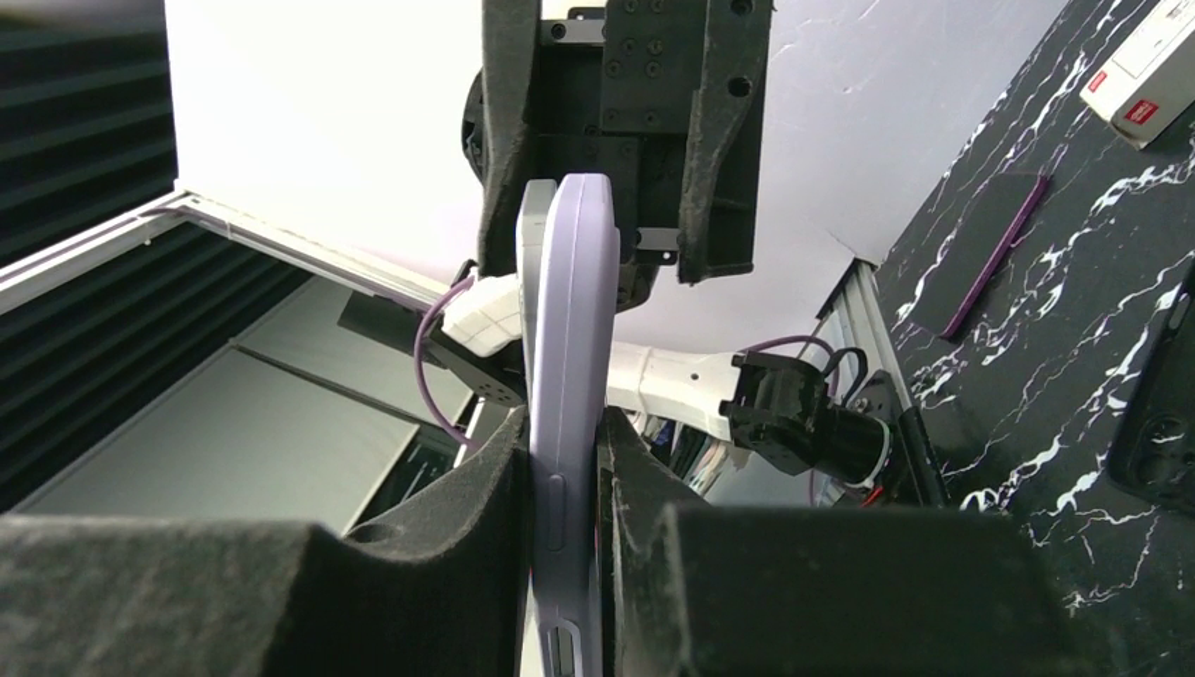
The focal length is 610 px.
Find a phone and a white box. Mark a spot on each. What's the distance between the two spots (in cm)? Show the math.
Phone: pixel (1013, 191), depth ≈ 50.1 cm
White box: pixel (1139, 92), depth ≈ 36.8 cm
Difference in the image plane ≈ 3.0 cm
Depth difference = 50.1 − 36.8 = 13.3 cm
Distance = √(difference in the image plane² + depth difference²) = √(3.0² + 13.3²) = 13.6 cm
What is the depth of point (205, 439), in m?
2.83
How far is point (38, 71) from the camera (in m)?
1.92
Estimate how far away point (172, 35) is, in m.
0.79
